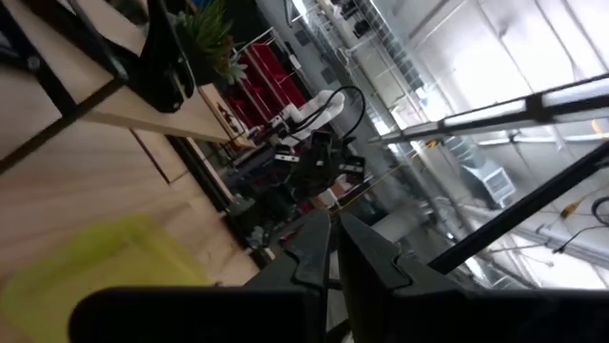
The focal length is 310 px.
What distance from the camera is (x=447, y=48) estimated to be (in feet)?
10.253

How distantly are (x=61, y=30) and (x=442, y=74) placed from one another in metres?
3.762

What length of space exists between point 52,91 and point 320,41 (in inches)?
175.23

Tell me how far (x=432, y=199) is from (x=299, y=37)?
2924 millimetres

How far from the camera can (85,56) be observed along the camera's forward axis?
9.54 inches

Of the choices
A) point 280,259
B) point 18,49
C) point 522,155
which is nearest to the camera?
point 280,259

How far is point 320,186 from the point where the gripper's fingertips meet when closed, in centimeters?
49.5

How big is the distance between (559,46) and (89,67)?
9.216 feet

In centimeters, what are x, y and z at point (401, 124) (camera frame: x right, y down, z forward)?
(127.4, -68.1, 416.1)

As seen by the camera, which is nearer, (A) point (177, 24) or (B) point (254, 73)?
(A) point (177, 24)

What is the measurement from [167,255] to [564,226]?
3.624 metres

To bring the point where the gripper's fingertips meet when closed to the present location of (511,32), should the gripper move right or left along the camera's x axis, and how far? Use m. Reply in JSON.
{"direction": "right", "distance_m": 1.603}

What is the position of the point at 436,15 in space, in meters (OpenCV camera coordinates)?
(1.273, -1.563, 3.005)

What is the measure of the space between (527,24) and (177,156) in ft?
8.808

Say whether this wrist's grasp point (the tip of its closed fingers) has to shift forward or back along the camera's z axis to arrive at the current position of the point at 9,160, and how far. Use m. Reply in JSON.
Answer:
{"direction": "forward", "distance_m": 0.089}

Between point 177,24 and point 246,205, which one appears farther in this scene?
point 246,205

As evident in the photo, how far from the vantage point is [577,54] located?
200.8cm

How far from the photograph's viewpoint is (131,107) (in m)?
0.271

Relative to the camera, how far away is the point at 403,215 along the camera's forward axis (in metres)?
4.382

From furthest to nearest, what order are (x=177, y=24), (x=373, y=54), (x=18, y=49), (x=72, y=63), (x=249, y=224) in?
(x=373, y=54)
(x=249, y=224)
(x=177, y=24)
(x=72, y=63)
(x=18, y=49)

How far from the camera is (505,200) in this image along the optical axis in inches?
139.74

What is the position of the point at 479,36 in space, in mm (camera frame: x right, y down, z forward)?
(1522, -1219, 2696)

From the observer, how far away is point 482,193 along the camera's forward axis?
3.713 meters

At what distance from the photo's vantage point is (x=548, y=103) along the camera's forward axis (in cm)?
197.6

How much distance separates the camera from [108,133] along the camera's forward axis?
51.3 cm

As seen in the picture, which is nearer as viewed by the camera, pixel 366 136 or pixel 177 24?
pixel 177 24

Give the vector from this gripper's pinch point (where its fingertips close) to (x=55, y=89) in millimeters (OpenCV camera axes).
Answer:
(-171, -74, 85)
